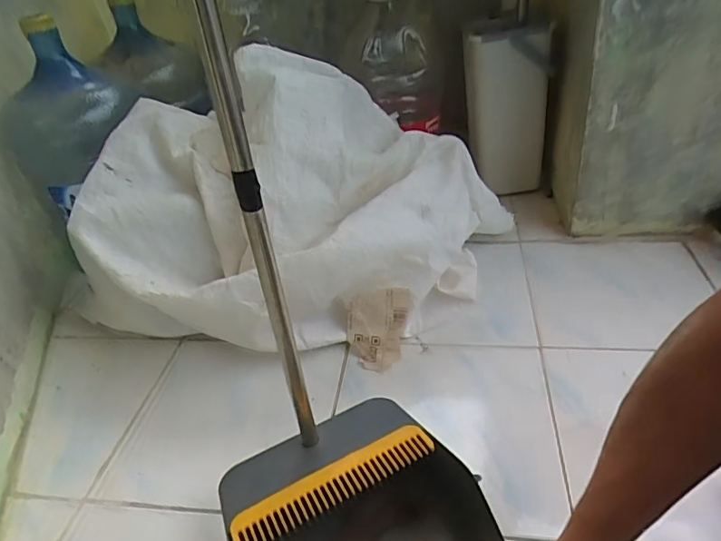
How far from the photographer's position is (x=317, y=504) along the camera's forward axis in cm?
52.3

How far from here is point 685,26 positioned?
2.321 ft

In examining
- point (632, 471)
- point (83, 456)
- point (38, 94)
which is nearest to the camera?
point (632, 471)

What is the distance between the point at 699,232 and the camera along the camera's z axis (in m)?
0.912

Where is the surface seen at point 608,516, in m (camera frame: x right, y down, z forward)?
(0.173, 0.170, 0.353)

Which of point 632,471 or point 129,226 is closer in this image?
point 632,471

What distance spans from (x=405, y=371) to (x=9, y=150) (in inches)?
29.31

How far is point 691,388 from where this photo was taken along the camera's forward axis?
13.18 inches

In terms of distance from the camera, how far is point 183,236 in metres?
0.769

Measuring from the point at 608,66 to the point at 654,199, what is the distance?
0.279 m

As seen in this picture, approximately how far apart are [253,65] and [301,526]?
611 millimetres

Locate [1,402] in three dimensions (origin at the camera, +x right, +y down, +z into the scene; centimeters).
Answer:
(-51.1, 18.8, 72.3)

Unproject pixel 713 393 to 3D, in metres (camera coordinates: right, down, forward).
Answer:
(0.230, 0.080, 0.332)

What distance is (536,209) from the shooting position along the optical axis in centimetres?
111.7

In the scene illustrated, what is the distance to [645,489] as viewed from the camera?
34.9cm

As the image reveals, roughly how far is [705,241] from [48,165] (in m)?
1.164

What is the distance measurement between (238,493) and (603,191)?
75.8 centimetres

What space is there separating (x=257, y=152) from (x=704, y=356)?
0.553 meters

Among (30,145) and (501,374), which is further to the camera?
(30,145)

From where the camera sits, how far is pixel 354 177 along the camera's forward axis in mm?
736

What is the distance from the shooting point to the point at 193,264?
2.491ft

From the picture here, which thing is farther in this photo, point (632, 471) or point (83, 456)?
point (83, 456)

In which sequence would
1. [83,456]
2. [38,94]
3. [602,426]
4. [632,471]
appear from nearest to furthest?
1. [632,471]
2. [602,426]
3. [83,456]
4. [38,94]
